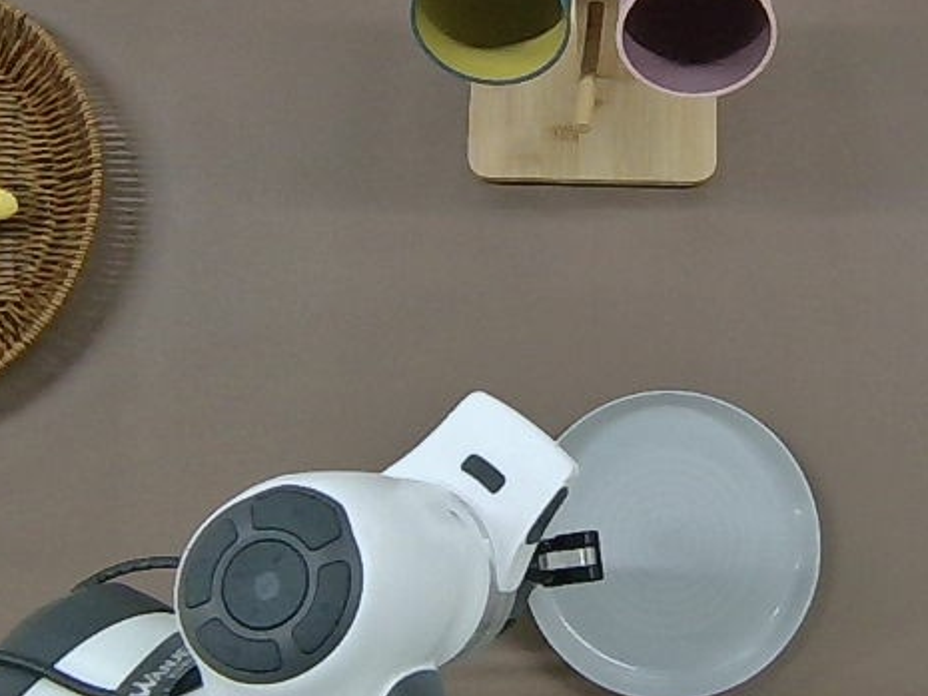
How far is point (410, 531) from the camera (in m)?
0.527
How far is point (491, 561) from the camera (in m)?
0.611
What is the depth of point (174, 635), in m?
0.558
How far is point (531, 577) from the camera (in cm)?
70.1
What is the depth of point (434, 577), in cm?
53.8
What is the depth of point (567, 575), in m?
0.747
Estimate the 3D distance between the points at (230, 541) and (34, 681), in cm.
11.3
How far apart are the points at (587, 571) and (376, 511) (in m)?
0.243
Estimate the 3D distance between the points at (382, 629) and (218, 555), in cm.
6.4
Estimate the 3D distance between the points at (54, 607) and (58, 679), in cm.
3.3
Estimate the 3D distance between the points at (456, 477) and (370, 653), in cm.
13.9
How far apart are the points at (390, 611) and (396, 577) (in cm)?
1.2
